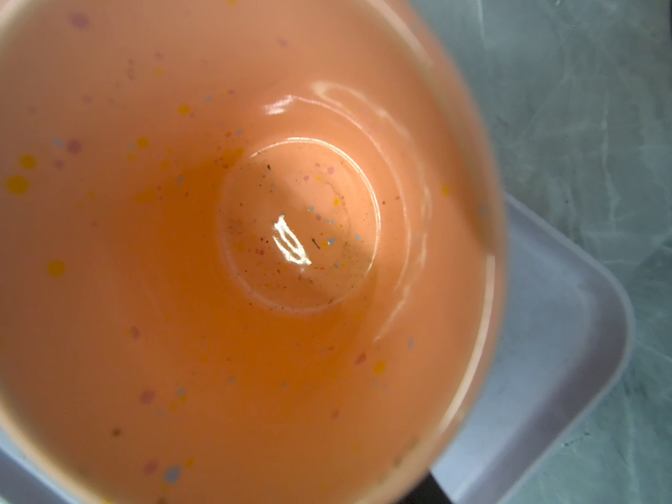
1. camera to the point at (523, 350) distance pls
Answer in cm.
Looks like 13.5 cm.
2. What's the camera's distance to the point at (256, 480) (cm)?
It's about 6.3 cm away.
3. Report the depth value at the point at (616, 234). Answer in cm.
It's roughly 13.0 cm from the lens.
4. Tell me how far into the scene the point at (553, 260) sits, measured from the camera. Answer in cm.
Roughly 12.7 cm from the viewpoint.
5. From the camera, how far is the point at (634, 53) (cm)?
About 12.1 cm.
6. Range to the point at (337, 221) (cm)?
I'd say 11.5 cm.
